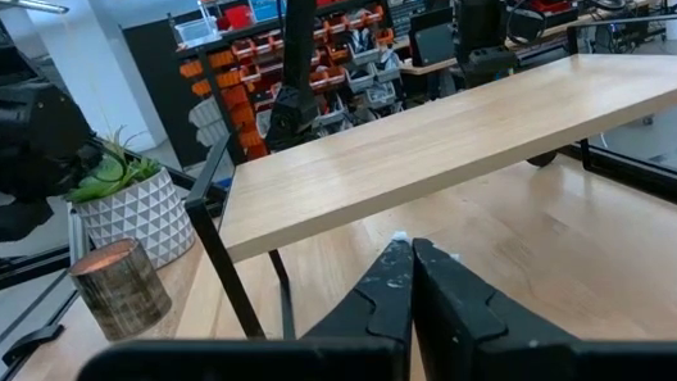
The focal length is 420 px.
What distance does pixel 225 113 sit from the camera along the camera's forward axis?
2.576 meters

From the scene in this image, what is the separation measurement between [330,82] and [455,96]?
1.988 metres

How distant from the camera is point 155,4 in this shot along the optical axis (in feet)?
12.072

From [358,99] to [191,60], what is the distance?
3.434 feet

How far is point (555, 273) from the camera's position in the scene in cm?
35.4

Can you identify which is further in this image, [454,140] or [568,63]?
[568,63]

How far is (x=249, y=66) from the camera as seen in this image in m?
2.444

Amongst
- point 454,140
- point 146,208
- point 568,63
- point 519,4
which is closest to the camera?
point 454,140

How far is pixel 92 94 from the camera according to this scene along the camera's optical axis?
12.557 feet

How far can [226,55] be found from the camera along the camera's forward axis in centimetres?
244.0

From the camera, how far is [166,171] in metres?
0.643

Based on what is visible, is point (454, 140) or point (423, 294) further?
point (454, 140)

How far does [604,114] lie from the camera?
10.41 inches

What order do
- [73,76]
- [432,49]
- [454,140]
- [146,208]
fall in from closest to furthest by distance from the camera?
1. [454,140]
2. [146,208]
3. [432,49]
4. [73,76]

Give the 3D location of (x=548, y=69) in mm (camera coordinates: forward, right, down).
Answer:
(421, 223, -128)

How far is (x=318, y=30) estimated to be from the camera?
2288 millimetres

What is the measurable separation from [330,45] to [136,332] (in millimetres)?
2097

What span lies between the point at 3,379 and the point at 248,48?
7.186 feet

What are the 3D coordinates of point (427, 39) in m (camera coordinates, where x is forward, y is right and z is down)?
(2.285, 0.505, -0.852)

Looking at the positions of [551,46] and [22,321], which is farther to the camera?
[551,46]

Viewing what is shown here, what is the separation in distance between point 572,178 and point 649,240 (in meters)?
0.157

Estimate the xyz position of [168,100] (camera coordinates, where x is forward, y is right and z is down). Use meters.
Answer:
(3.745, -1.493, -0.794)

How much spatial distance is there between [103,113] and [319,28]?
2.585 m
